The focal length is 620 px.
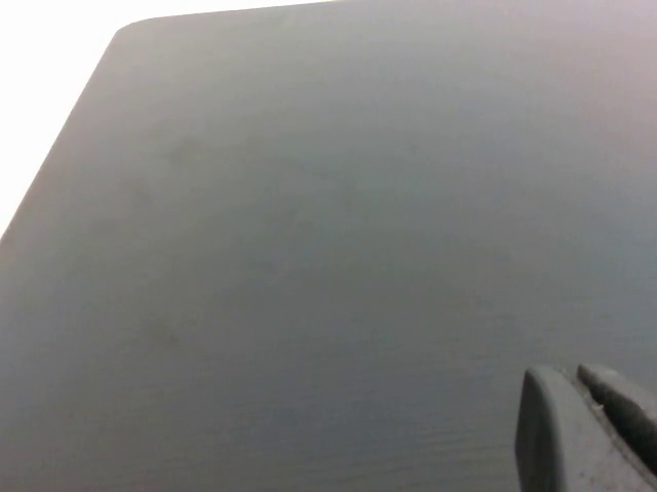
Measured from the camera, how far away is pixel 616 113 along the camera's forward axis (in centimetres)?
35.1

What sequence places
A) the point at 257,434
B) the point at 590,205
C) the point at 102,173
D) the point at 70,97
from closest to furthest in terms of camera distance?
the point at 257,434 < the point at 590,205 < the point at 102,173 < the point at 70,97

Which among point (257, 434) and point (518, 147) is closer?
point (257, 434)

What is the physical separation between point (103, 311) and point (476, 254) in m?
0.164

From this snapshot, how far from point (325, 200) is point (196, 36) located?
0.938 ft

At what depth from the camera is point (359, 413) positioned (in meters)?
0.213

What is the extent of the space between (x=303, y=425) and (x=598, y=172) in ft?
0.643

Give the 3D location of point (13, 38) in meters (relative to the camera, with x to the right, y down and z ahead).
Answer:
(-0.255, -0.173, 0.507)

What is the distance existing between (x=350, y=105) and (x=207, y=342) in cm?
20.3

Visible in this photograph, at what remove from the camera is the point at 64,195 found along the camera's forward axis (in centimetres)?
35.1

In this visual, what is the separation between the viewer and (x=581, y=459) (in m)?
0.081

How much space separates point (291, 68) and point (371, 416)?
1.011ft

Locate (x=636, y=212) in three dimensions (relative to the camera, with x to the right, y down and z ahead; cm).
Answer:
(13.7, -1.8, 28.2)

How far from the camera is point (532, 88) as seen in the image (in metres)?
0.385

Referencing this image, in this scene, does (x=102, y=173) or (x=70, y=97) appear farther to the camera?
(x=70, y=97)

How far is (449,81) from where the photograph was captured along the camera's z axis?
405 mm

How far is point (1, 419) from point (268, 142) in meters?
0.201

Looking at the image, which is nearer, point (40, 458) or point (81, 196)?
point (40, 458)

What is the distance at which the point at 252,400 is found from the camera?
223 millimetres

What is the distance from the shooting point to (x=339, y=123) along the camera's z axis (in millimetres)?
374

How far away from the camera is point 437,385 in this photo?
219mm

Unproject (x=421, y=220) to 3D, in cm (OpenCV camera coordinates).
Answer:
(4.3, -1.5, 29.3)

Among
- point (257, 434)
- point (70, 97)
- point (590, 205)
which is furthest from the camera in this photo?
point (70, 97)
